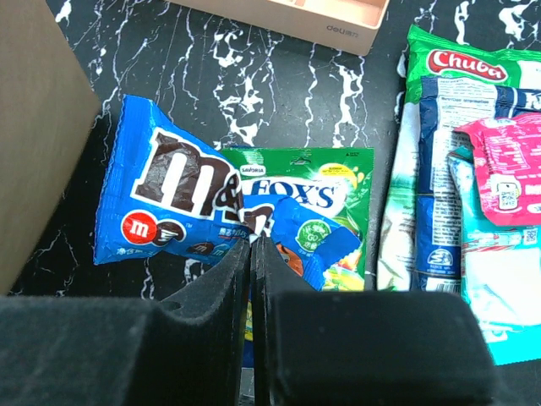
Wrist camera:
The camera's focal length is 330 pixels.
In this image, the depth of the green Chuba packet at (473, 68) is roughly 0.30 m.
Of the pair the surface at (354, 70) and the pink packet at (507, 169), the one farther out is the surface at (354, 70).
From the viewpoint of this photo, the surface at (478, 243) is 0.25 m away.
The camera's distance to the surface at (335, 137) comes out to 0.33 m.
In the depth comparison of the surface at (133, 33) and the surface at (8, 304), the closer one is the surface at (8, 304).
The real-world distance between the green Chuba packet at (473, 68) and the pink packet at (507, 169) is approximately 0.11 m.
